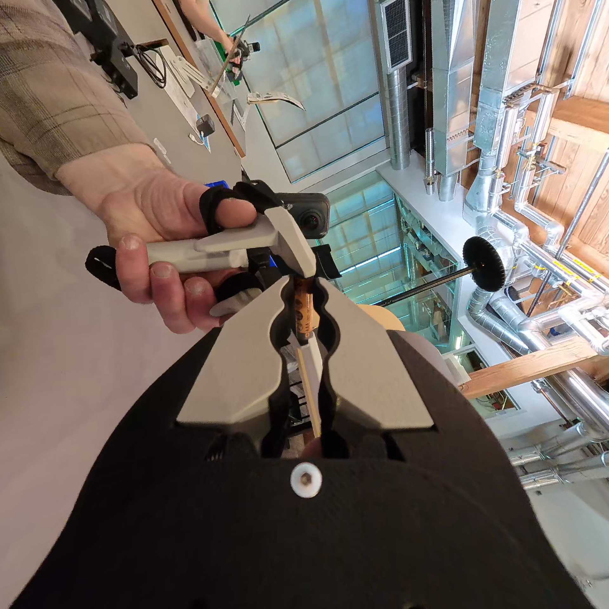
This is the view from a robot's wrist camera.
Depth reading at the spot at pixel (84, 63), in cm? 18.9
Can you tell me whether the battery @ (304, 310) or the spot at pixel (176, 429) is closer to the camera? spot at pixel (176, 429)
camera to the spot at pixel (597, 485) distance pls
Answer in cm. 294.4
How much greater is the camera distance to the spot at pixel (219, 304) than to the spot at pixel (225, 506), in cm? 14.5
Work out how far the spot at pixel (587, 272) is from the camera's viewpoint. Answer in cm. 234.9
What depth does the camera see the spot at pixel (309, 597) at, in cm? 3.7
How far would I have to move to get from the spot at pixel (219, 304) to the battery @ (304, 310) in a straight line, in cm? 7.8
